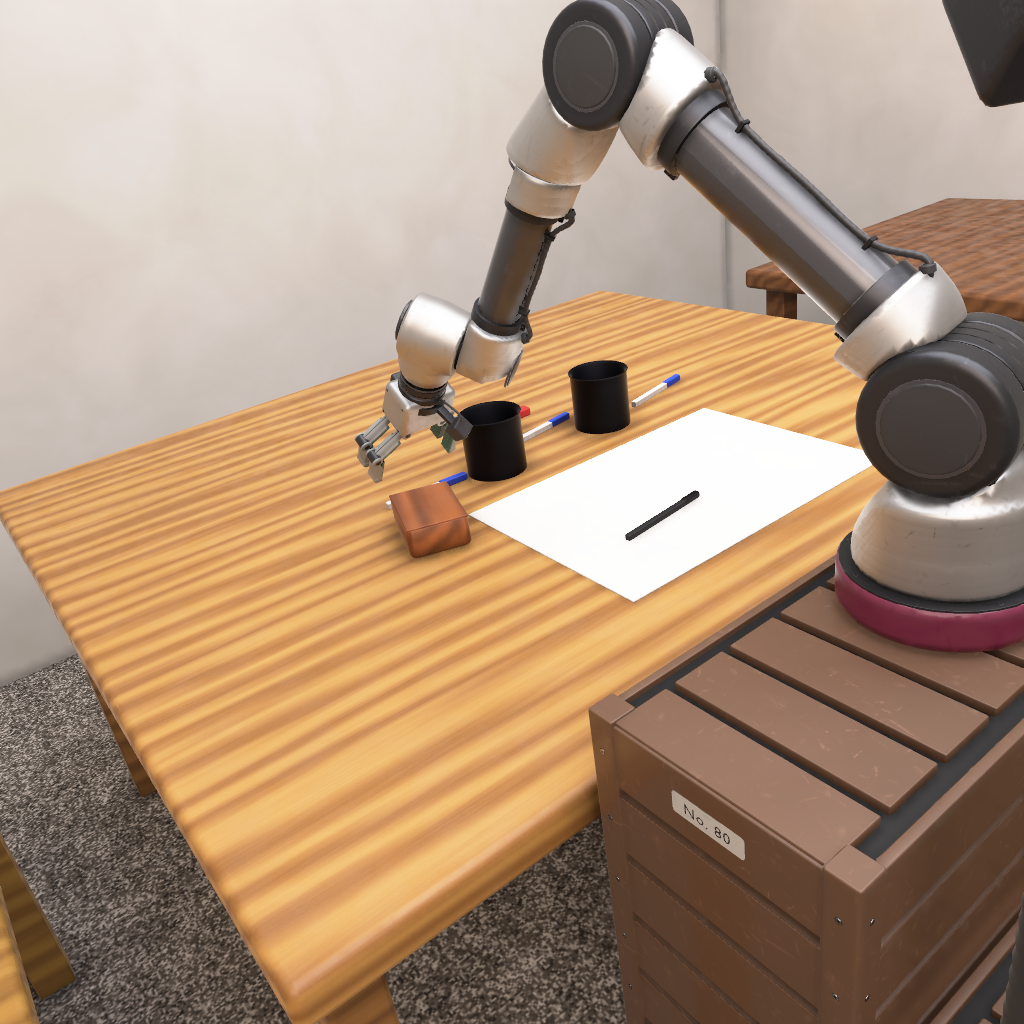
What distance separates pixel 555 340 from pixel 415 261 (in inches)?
37.78

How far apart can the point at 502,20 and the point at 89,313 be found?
61.88 inches

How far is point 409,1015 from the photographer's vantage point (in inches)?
56.86

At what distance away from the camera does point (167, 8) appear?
2.24 metres

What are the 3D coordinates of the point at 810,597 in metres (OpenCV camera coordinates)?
(0.287, 0.082, 0.852)

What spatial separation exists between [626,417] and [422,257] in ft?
5.09

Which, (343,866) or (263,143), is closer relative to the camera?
(343,866)

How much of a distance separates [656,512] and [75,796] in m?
1.56

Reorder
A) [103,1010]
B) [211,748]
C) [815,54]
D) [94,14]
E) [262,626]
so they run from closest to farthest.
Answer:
[211,748], [262,626], [103,1010], [94,14], [815,54]

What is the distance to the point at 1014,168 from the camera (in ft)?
8.97

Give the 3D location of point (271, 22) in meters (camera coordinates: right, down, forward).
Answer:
(-0.651, -1.325, 2.401)

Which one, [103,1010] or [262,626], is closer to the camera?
[262,626]

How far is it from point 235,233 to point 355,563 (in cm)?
161.3

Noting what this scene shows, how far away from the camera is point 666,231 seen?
350.2 cm

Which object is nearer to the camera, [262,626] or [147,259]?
[262,626]

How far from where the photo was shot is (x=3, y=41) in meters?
2.06

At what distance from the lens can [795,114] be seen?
3250mm

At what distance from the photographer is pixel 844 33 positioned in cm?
299.5

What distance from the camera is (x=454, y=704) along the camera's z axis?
3.115ft

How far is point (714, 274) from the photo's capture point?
3.74 meters

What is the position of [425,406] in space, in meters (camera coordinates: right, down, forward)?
(-0.113, -0.138, 1.158)

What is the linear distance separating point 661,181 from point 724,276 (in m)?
0.56

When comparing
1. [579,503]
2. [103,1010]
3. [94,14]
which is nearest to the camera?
[579,503]
